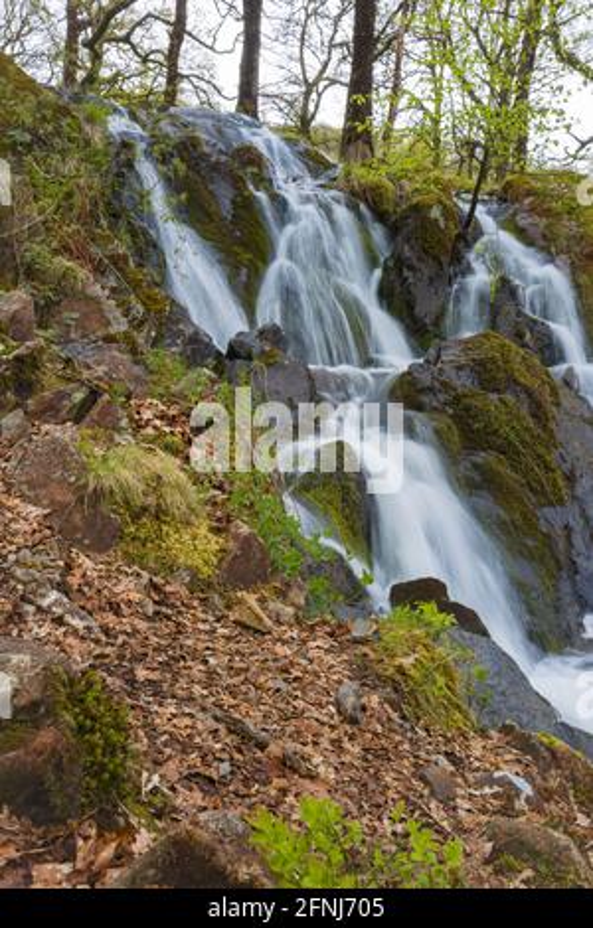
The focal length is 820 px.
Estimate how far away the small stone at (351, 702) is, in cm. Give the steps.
Opposite edges: (344, 681), (355, 724)
True span ≈ 22.9 cm
Span in pixels = sqrt((355 - 344)^2 + (724 - 681)^2) = 44 px
Depth = focal length * true span / span in pixels = 820 * 22.9 / 44 = 426.8 cm
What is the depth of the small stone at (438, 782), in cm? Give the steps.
Opposite edges: (428, 765), (453, 802)
True span ≈ 21.1 cm
Span in pixels = sqrt((453 - 428)^2 + (802 - 765)^2) = 45 px
Depth = focal length * true span / span in pixels = 820 * 21.1 / 45 = 384.5 cm
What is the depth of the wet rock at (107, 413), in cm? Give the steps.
Opposite edges: (82, 421), (127, 421)
True span ≈ 30.7 cm
Span in pixels = 127 - 82 = 45 px
Depth = focal length * true span / span in pixels = 820 * 30.7 / 45 = 559.4 cm
